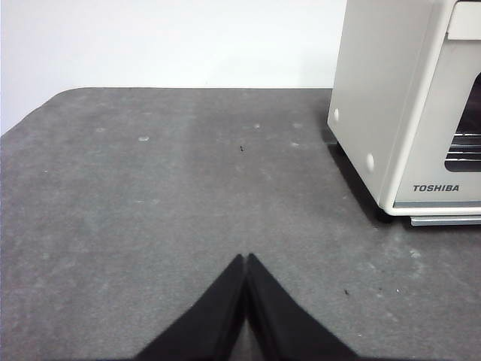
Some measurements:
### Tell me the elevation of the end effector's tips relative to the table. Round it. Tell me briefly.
The tool tip's height over the table is 0.12 metres.

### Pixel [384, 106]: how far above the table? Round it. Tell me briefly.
Relative to the table, the height of pixel [384, 106] is 0.11 metres.

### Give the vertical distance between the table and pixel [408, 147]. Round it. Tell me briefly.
Pixel [408, 147] is 0.09 metres above the table.

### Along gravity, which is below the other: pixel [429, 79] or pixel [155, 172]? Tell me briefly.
The one that's lower is pixel [155, 172].

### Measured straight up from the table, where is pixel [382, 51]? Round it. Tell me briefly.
Measured up from the table, pixel [382, 51] is at 0.15 metres.

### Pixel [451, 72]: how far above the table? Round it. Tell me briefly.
Relative to the table, the height of pixel [451, 72] is 0.15 metres.

